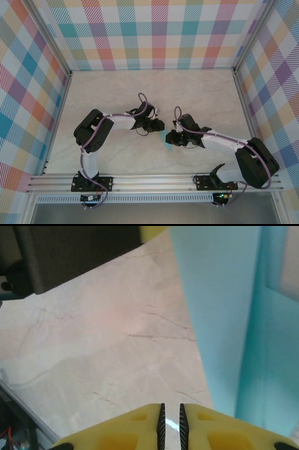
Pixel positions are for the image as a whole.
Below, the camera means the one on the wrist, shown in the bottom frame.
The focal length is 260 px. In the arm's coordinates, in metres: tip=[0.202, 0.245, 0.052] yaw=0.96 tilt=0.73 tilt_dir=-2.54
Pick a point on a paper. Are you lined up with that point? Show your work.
Paper: at (249, 293)
Going straight down, the gripper lands at: (229, 375)
Error right in the picture: about 0.008 m
Error up in the picture: about 0.041 m
Picture right, in the arm's axes = (cos(yaw), sin(yaw)) = (cos(0.96), sin(0.96)) = (0.574, 0.819)
Picture up, in the arm's axes = (-sin(yaw), cos(yaw)) = (-0.819, 0.574)
Move = error right * picture right + error up * picture up = 0.008 * (0.574, 0.819) + 0.041 * (-0.819, 0.574) = (-0.029, 0.030) m
Target = tip + move = (0.202, 0.245) + (-0.029, 0.030) = (0.173, 0.275) m
Distance to move = sqrt((-0.029)^2 + 0.030^2) = 0.042 m
Lined up (within 0.02 m)? 0.042 >= 0.02, so no
